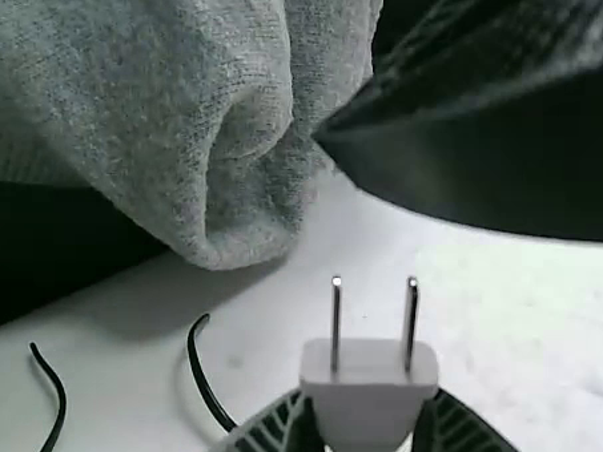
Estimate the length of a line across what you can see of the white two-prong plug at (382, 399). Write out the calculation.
Actual size ≈ 2.3 cm
Edges: (312, 399), (427, 399)
Apparent size = 427 - 312 = 115 px
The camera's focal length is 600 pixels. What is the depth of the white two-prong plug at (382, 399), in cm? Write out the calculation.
Distance = focal length × actual size / apparent size = 600 × 2.3 / 115 = 12.0 cm
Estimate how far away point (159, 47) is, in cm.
30.5
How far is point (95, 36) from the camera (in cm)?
30.4
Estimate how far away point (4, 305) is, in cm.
39.4
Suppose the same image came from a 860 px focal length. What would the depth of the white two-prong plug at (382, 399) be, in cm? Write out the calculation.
Distance = focal length × actual size / apparent size = 860 × 2.3 / 115 = 17.2 cm
